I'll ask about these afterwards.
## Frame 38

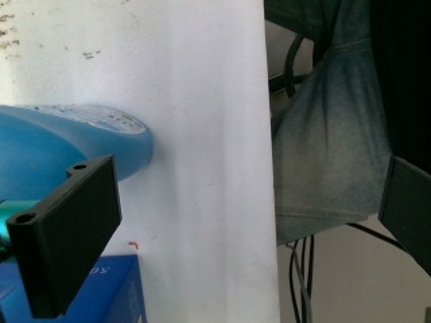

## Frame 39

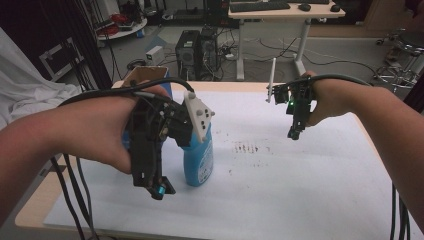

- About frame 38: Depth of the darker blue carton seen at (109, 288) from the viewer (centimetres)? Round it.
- 25 centimeters
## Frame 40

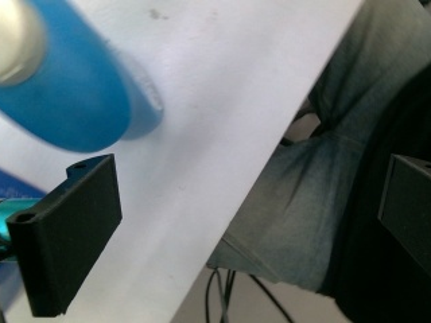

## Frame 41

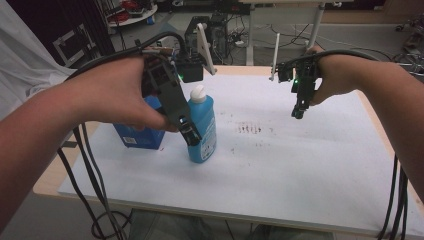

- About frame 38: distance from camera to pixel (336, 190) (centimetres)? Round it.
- 40 centimeters
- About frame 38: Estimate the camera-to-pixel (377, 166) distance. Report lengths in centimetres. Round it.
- 38 centimeters
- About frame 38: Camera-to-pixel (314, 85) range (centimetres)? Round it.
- 41 centimeters
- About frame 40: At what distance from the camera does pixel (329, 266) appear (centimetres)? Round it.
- 41 centimeters
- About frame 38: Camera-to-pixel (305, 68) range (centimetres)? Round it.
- 95 centimeters
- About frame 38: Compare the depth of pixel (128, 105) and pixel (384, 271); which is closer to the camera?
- Pixel (128, 105)
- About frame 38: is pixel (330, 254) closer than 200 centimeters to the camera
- Yes
